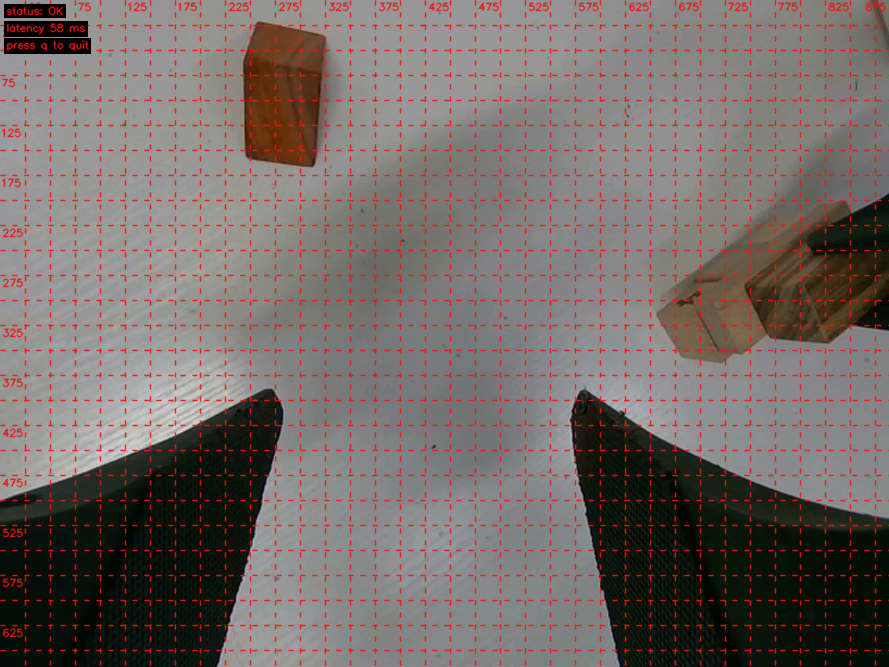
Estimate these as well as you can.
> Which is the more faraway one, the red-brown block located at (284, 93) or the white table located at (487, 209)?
the white table
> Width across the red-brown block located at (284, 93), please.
~0.030 m
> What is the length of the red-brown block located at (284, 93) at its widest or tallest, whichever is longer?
~0.057 m
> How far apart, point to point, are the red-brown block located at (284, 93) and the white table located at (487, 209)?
~0.103 m
